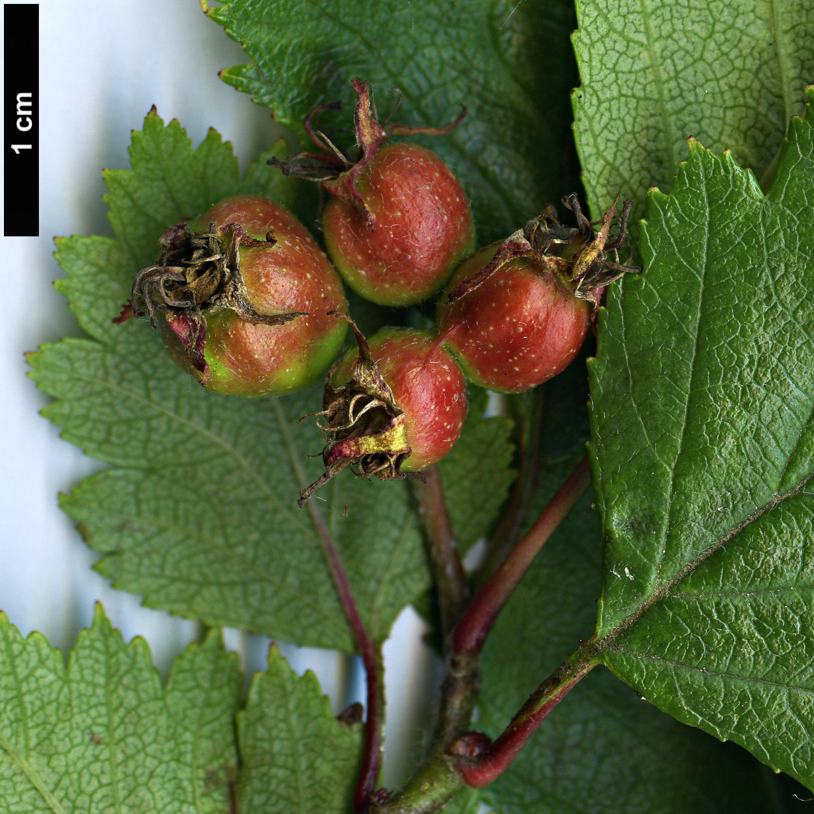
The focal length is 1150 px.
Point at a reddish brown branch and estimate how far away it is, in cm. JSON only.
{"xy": [516, 566], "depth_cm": 5.3}
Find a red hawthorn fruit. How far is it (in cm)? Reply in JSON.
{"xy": [245, 300], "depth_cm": 4.5}
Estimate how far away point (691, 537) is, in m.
0.048
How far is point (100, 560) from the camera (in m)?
0.055
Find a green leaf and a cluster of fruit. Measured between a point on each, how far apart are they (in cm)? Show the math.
Green leaf: pixel (209, 451), depth: about 5.5 cm
Cluster of fruit: pixel (389, 259), depth: about 4.8 cm
Gap in the image plane: about 1.2 cm
Depth gap = 5.5 - 4.8 = 0.7 cm
Distance = sqrt(gap in the image plane^2 + depth gap^2) = sqrt(1.2^2 + 0.7^2) = 1.4 cm
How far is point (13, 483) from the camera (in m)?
0.054
